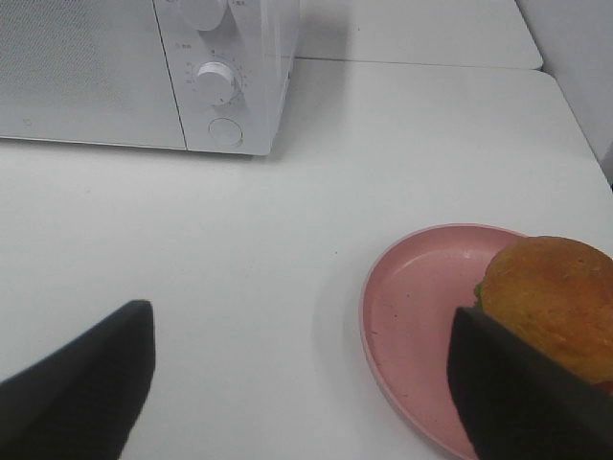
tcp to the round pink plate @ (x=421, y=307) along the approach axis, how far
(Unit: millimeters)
243 millimetres

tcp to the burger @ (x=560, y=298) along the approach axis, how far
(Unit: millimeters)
152 millimetres

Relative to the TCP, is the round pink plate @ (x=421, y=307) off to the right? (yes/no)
Yes

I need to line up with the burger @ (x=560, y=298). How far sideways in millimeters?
158 millimetres to the right

